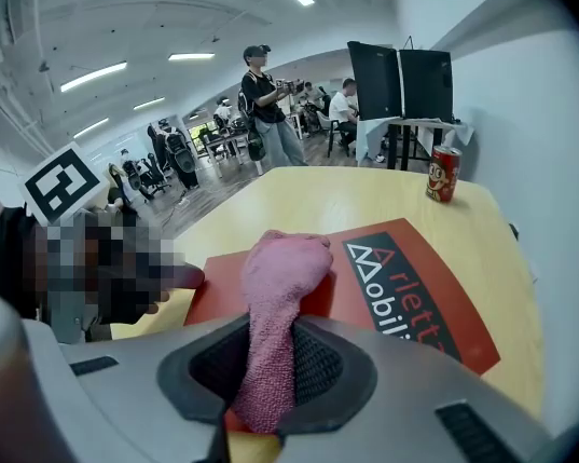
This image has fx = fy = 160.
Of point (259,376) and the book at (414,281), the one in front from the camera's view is point (259,376).
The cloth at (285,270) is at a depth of 10.9cm.
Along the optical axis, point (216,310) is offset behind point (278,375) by 6.2cm.
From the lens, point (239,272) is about 16.8cm away.
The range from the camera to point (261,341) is 8.0cm.
